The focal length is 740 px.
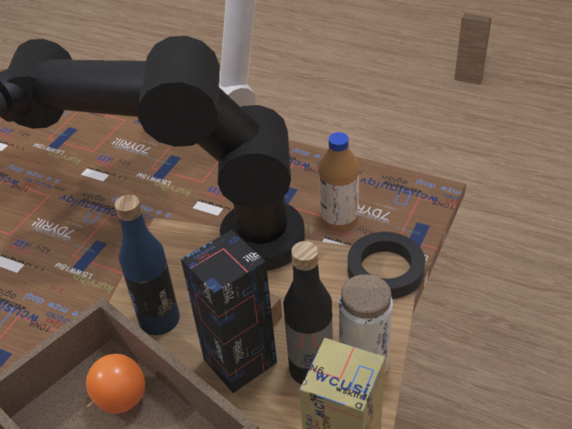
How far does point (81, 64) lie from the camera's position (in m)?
1.082

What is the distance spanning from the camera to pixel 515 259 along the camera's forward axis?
2.121 m

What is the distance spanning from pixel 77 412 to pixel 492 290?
136.3 cm

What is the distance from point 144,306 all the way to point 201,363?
0.110 m

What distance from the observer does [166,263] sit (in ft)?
3.278

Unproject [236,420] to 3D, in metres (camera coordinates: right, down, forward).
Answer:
(-0.058, 0.241, 0.871)

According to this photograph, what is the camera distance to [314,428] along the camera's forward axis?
789mm

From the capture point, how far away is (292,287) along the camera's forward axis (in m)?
0.883

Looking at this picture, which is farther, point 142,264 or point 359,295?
point 142,264

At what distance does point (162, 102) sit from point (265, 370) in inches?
14.95

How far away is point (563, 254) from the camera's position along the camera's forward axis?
212.5 centimetres

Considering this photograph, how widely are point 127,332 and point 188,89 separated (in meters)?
0.330

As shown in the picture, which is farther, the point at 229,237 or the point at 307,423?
the point at 229,237

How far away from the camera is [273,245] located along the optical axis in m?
1.126

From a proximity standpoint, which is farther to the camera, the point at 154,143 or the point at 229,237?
the point at 154,143

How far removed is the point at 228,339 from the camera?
35.80 inches

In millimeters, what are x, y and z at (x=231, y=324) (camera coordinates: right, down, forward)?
(-66, 132, 895)

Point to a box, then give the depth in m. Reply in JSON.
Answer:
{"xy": [232, 309], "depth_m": 0.880}

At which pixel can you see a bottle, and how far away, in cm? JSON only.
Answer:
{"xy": [306, 311], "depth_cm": 88.3}
